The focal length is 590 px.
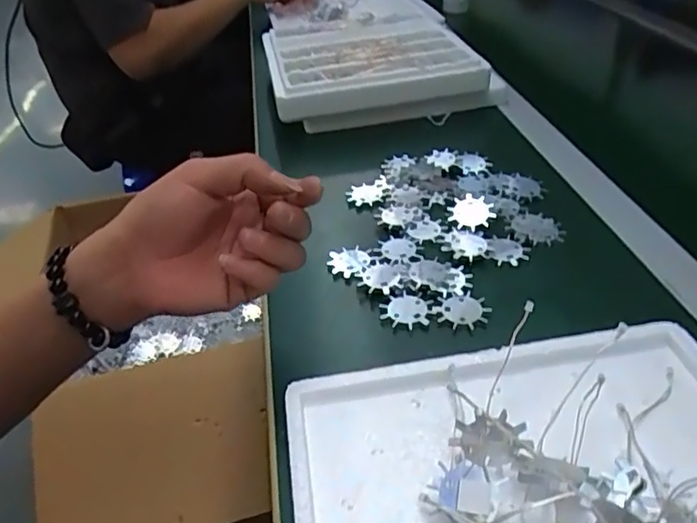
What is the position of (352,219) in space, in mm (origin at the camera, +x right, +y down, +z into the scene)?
(4, -40, 558)

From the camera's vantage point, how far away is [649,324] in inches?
14.79

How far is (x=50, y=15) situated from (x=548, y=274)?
1.080 m

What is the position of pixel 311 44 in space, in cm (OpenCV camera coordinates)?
(-5.0, -29.5, 79.6)

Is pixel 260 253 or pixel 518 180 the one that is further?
pixel 518 180

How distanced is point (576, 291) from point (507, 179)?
0.513 ft

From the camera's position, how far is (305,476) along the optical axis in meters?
0.311

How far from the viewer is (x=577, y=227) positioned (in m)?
0.503

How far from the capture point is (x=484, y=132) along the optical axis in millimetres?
725

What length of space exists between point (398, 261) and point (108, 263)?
0.228m

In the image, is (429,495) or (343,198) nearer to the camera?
(429,495)

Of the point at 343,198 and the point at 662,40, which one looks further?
the point at 662,40

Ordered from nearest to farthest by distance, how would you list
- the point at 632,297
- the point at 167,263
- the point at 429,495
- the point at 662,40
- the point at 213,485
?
1. the point at 429,495
2. the point at 167,263
3. the point at 632,297
4. the point at 213,485
5. the point at 662,40

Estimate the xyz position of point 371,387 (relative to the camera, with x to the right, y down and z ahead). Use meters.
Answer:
(0.014, 0.076, 0.357)

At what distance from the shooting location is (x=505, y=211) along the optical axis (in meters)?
0.522

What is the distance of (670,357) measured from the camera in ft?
1.189

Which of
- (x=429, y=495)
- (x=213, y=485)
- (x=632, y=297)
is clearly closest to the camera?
(x=429, y=495)

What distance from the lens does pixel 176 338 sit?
903 mm

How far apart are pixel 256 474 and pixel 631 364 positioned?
1.453 feet

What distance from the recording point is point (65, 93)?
4.038ft

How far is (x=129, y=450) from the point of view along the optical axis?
67.2 centimetres

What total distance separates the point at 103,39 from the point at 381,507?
3.184ft

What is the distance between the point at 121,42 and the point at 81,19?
0.452 ft
